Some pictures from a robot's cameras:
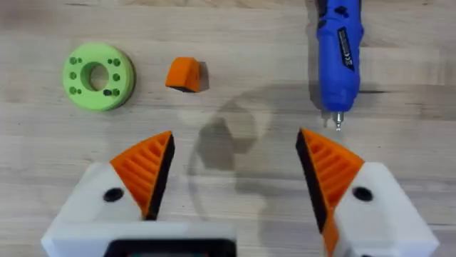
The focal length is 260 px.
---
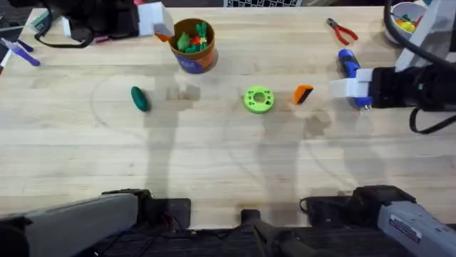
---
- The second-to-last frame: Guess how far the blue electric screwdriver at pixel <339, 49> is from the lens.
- 30.1 centimeters
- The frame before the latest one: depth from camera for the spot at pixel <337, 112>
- 31.6 centimeters
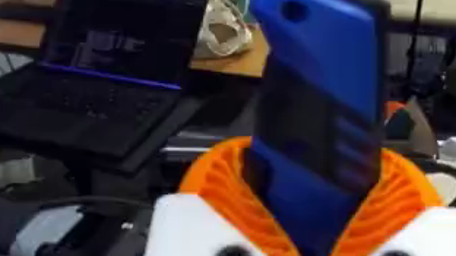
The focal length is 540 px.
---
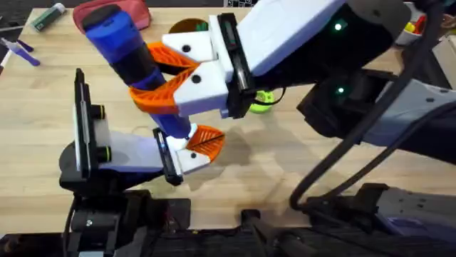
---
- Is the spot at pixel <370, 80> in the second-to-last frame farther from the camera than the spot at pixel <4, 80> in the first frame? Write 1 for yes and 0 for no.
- 0
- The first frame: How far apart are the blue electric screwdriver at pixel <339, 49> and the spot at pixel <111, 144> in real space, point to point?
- 31.8 centimeters
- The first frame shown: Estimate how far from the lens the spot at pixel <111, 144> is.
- 36.1 centimeters
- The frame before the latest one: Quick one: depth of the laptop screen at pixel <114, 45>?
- 103.8 centimeters
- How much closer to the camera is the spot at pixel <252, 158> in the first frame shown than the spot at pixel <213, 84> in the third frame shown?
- 101.1 centimeters
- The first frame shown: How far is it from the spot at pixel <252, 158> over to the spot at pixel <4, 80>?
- 36.1 centimeters
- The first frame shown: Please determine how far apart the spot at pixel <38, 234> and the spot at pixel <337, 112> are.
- 44.5 centimeters
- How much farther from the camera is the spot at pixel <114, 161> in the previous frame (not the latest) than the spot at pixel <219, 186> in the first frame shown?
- 46.4 centimeters
